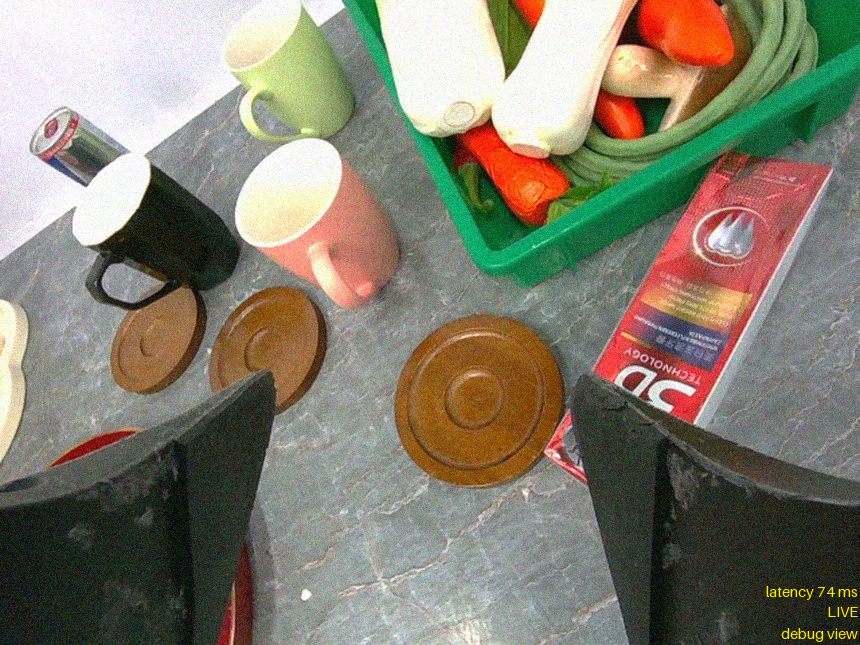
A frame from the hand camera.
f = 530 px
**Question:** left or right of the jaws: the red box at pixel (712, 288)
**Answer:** Right.

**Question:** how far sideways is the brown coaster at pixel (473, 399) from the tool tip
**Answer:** Right: 3.2 cm.

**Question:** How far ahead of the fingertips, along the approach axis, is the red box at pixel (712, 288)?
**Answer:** 9.8 cm.

